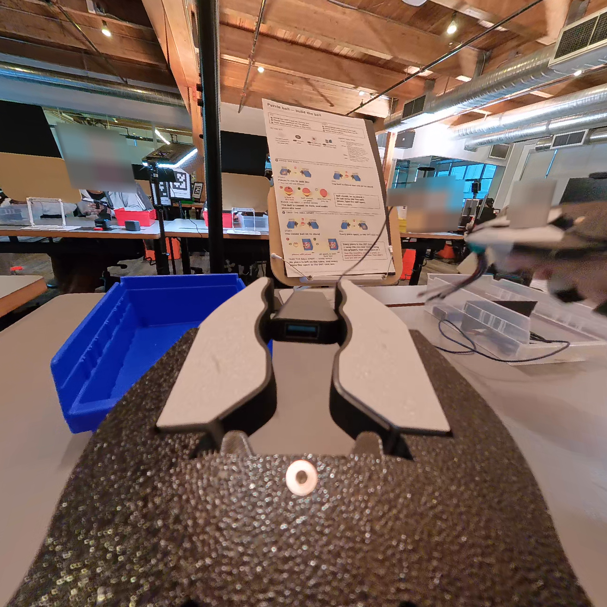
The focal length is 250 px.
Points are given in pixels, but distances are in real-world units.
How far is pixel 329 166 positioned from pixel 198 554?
694 millimetres

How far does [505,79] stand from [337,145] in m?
4.658

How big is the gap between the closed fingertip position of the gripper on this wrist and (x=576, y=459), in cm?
41.1

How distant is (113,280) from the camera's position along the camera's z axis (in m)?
2.199

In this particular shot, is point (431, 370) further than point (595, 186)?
No

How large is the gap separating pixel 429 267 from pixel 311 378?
188.78 inches

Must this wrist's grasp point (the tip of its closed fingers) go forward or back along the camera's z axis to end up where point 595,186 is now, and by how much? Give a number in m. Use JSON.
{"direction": "forward", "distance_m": 4.605}

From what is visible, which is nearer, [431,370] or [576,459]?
[431,370]

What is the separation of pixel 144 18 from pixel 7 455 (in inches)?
237.18

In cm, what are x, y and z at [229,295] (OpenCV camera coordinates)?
(-16.1, -1.7, 55.0)

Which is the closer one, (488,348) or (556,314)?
(488,348)

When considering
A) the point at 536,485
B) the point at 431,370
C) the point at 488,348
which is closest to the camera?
the point at 536,485

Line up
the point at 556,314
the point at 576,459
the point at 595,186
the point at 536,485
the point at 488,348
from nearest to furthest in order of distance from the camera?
the point at 536,485 < the point at 576,459 < the point at 488,348 < the point at 556,314 < the point at 595,186

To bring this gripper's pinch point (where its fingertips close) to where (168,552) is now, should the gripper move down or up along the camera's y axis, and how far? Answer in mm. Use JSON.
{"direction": "down", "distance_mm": 50}

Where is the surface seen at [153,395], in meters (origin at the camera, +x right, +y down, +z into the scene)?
(-0.040, 0.025, 0.069)

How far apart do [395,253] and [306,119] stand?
0.399m

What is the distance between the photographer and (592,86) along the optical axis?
161.04 inches

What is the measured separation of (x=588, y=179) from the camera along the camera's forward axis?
4.859m

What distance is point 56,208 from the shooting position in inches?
61.03

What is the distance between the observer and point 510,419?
1.157ft

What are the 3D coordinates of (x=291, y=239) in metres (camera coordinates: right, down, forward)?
(-0.025, -0.139, 0.556)

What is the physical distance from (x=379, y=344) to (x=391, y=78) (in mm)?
6769

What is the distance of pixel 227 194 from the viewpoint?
1.650m

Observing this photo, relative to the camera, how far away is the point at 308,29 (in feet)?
11.430

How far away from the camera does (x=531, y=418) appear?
35.8 cm

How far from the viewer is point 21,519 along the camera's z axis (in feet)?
0.680

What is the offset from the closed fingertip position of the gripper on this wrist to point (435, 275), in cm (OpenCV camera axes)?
(35.7, -6.5, 54.4)
